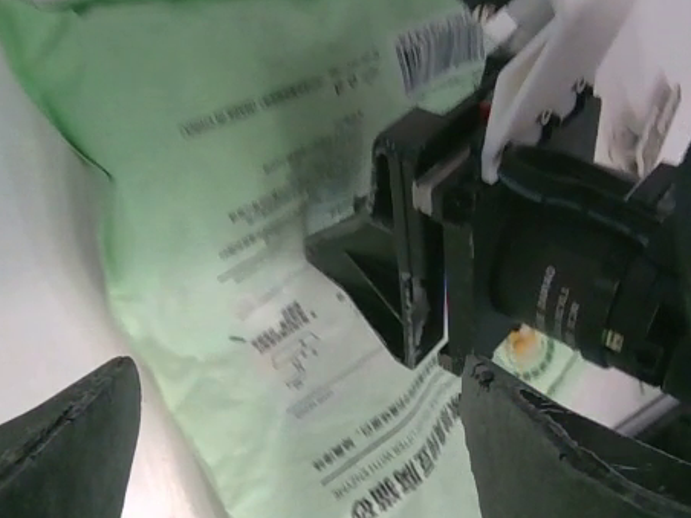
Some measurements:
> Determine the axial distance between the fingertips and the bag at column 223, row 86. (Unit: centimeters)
13.4
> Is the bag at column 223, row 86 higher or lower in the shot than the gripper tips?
higher
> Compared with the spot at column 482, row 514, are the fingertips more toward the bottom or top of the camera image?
top
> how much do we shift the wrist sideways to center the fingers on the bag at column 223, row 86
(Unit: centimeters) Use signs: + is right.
-2.9
